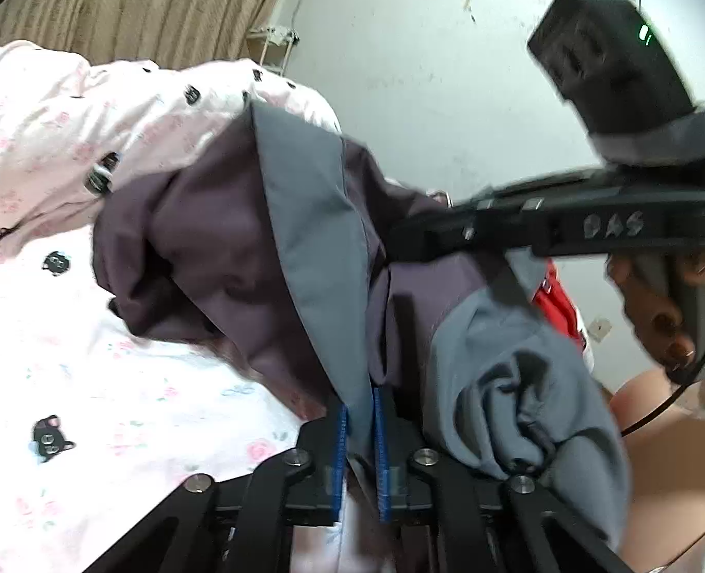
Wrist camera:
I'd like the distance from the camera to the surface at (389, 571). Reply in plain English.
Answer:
4.0in.
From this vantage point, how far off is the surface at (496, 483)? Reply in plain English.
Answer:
2.5in from the camera.
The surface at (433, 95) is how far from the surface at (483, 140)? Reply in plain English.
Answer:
roughly 12.1in
